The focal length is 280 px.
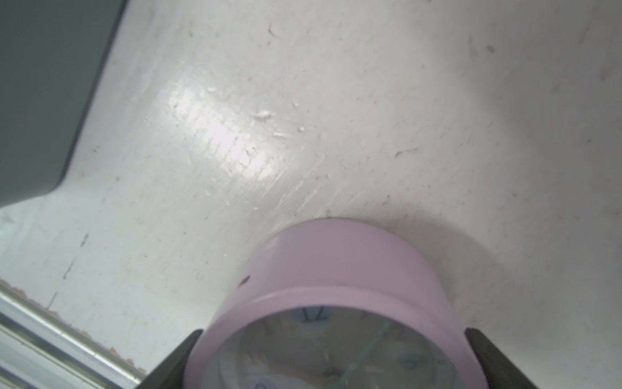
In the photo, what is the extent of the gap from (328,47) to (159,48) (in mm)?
52

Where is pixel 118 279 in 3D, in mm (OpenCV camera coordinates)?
(-77, 32, 112)

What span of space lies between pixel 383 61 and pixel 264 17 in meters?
0.04

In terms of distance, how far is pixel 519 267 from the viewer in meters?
0.10

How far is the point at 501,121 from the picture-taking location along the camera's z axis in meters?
0.09

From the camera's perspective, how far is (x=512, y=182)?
9.2 centimetres

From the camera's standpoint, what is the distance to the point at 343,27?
8.0 centimetres

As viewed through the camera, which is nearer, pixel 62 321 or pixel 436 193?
pixel 436 193

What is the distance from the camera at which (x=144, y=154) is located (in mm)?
95

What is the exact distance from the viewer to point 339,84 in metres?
0.09

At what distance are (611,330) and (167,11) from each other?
190 millimetres

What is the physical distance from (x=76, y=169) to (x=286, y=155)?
0.07 metres

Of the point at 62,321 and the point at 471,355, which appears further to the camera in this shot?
the point at 62,321

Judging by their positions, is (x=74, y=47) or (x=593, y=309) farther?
(x=593, y=309)

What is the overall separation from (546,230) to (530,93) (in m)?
0.04

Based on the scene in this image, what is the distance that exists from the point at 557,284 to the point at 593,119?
5.6 centimetres

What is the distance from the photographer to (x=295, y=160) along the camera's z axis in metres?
0.09

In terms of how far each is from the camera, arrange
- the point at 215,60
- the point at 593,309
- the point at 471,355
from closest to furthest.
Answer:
the point at 471,355, the point at 215,60, the point at 593,309

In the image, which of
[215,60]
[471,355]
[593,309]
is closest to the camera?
[471,355]

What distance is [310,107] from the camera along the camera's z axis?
8.8 cm

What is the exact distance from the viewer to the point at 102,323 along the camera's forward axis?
11.9 centimetres

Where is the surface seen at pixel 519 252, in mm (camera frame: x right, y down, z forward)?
(75, 19, 100)

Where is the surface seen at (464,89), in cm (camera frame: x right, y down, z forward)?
(4.7, -3.0, 8.4)
